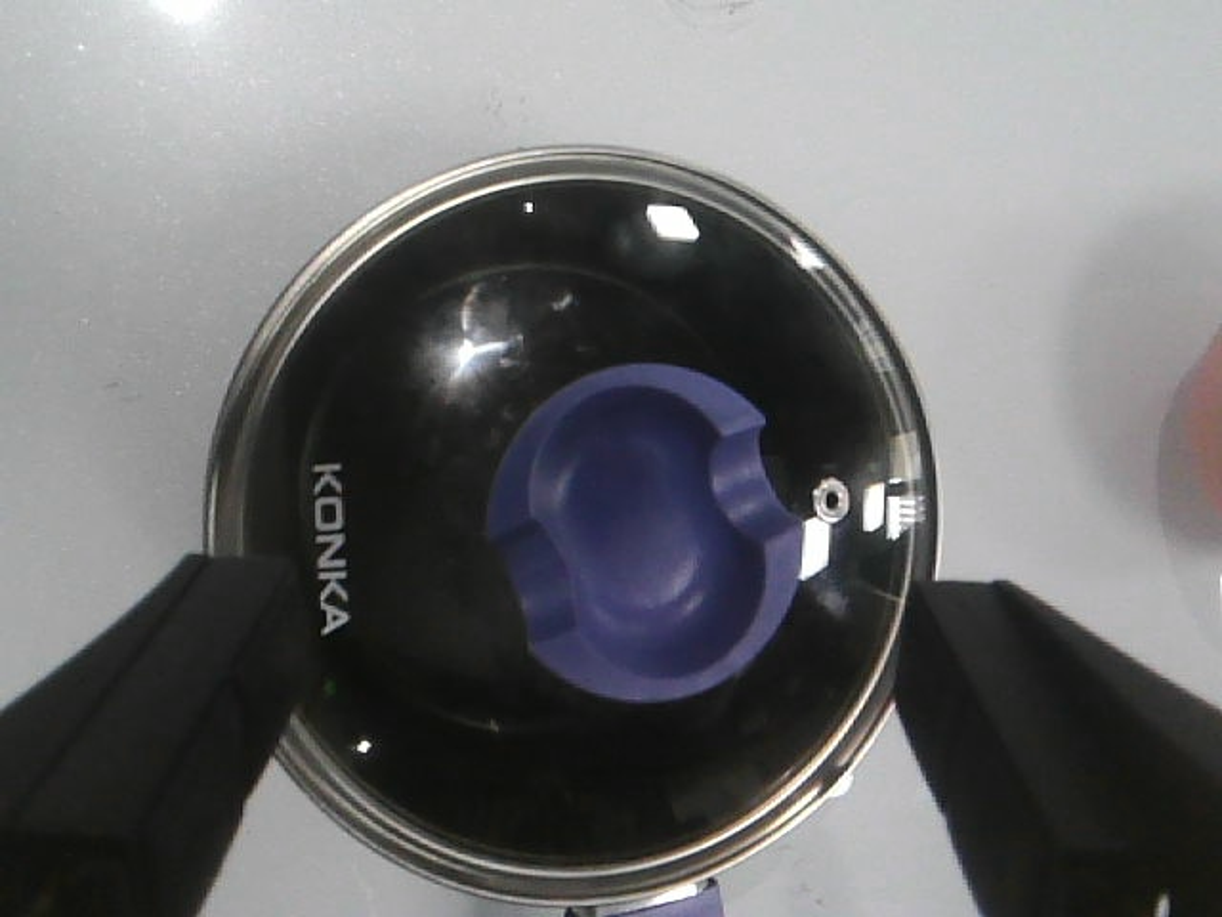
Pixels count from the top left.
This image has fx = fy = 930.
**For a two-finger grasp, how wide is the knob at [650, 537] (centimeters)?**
5.3 cm.

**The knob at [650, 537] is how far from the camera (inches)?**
7.0 in.

